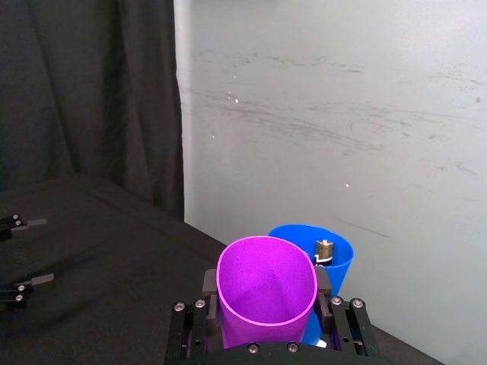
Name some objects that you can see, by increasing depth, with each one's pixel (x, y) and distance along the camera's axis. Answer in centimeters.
1. blue cup: [306, 236], 25.4 cm
2. black curtain: [87, 86], 71.9 cm

